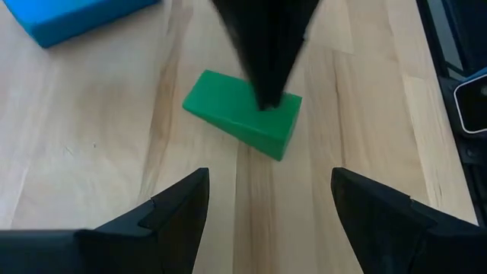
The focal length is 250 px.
Operator: If the shorter blue block seen at 55,20 gets towed away from the middle of the image, which side goes first, right or left?
Robot: Left
Operator: To crop this photo so the shorter blue block seen at 55,20 stays in but the green block seen at 221,99 is cut off, which side should I trim from, left or right?
Robot: Right
